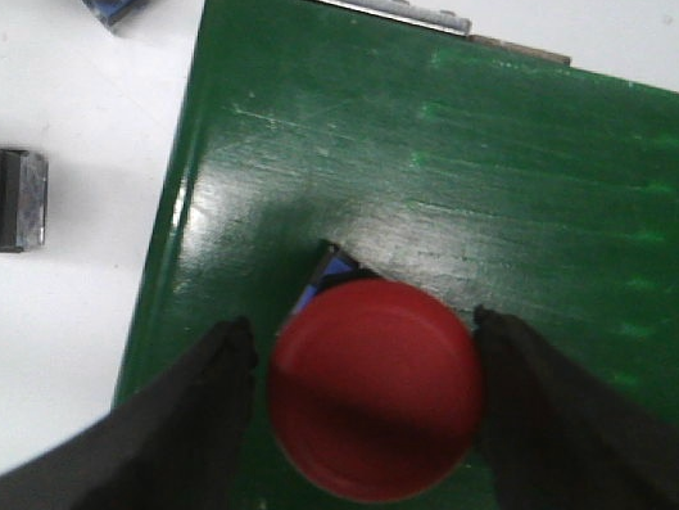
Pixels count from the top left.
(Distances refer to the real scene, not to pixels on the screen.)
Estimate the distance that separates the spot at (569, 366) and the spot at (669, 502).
0.036m.

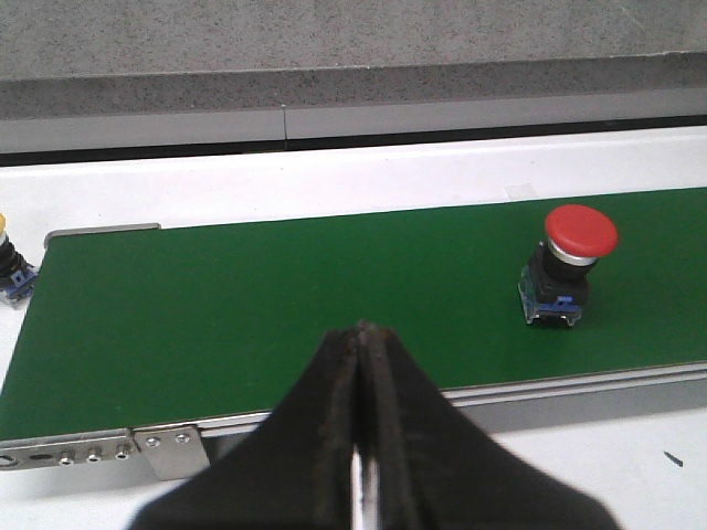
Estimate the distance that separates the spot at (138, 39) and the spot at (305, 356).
0.362m.

